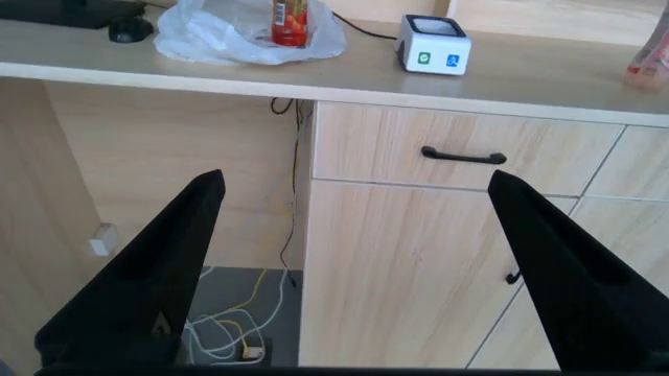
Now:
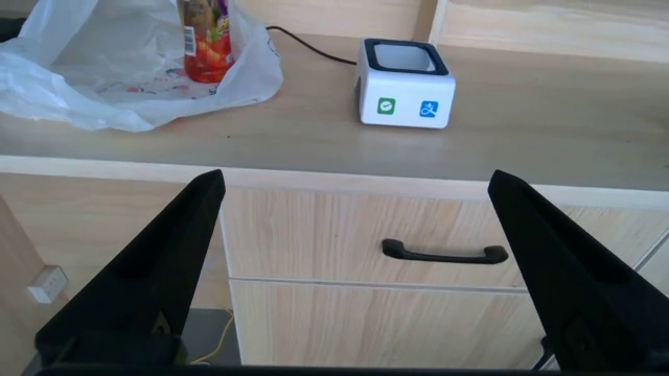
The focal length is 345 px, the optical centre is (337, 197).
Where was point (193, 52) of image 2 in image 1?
[282, 22]
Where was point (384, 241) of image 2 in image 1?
[423, 148]
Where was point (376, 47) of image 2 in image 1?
[415, 20]
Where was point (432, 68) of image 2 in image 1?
[454, 33]
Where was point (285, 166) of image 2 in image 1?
[365, 89]
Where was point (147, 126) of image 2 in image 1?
[277, 61]
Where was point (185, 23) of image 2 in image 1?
[277, 2]
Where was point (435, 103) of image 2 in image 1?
[457, 56]
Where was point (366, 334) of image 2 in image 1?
[403, 232]
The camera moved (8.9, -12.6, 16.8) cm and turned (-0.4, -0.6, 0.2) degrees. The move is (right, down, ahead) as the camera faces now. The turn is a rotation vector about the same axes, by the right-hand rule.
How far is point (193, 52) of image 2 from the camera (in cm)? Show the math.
In image 1: (282, 22)
Lens distortion: small
Without the rotation = (282, 22) rotated by (0.4, 0.6, -0.2) degrees = (285, 19)
Disparity in x = 285 - 193 = 92 px
Pixels from centre = 285 - 337 = -52 px
Depth = (focal length * move right - pixels from centre * move ahead) / disparity = (345 * 8.9 - (-52) * 16.8) / 92 = (3070.5 - (-873.6)) / 92 = 3944.1 / 92 = 42.9 cm
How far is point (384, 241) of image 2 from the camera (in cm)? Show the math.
In image 1: (423, 148)
Lens distortion: small
Without the rotation = (423, 148) rotated by (0.4, 0.6, -0.2) degrees = (427, 145)
Disparity in y = 145 - 241 = -96 px
Pixels from centre = 145 - 197 = -52 px
Depth = (focal length * move down - pixels from centre * move ahead) / disparity = (345 * (-12.6) - (-52) * 16.8) / (-96) = (-4347 - (-873.6)) / (-96) = -3473.4 / (-96) = 36.2 cm
